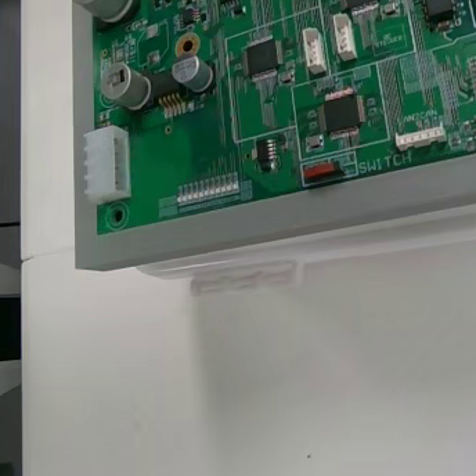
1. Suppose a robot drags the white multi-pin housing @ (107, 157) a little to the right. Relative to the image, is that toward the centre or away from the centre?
toward the centre
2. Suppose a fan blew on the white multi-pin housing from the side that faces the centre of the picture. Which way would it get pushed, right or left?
left
